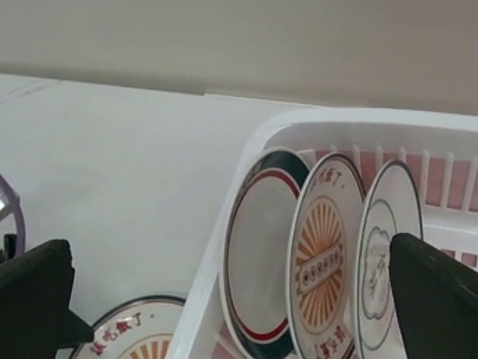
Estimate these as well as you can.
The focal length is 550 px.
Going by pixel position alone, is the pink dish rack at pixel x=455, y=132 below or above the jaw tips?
Above
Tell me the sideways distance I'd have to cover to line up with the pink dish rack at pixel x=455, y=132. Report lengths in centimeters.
Right: 17.1 centimeters
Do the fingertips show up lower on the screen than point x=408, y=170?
Yes
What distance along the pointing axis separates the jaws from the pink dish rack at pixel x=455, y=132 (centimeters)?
~22.7 centimeters
